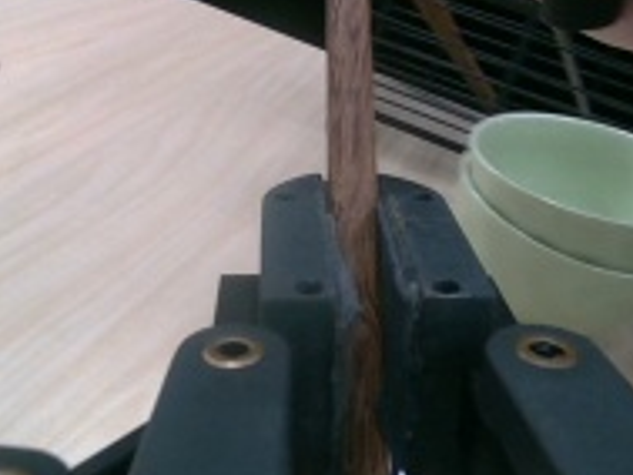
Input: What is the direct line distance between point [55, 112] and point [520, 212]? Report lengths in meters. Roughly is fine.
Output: 0.28 m
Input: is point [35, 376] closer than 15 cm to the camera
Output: No
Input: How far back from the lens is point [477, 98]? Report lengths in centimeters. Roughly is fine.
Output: 54 cm
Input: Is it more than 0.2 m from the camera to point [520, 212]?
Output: Yes
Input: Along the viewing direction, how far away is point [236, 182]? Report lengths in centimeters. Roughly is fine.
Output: 43 cm
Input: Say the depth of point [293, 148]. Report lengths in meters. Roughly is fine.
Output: 0.48 m
